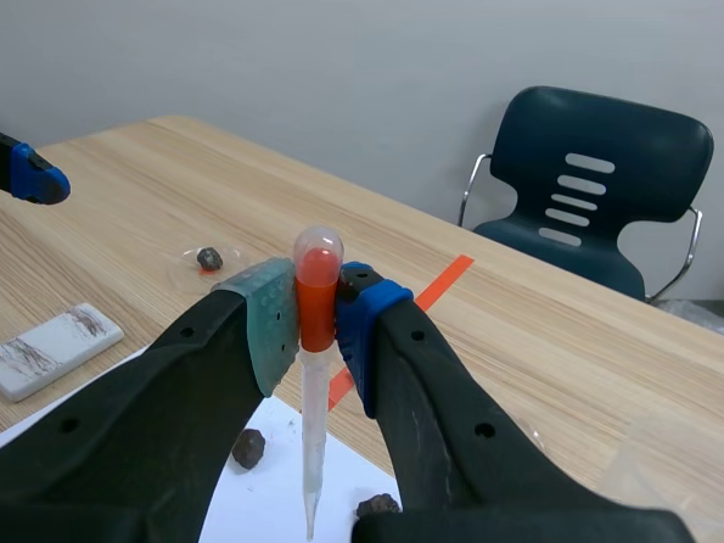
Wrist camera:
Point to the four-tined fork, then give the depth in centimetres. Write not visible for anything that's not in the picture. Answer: not visible
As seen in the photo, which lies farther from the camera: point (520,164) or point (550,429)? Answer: point (520,164)
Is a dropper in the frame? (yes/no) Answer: yes
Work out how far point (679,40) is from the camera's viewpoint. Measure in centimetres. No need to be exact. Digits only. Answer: 103
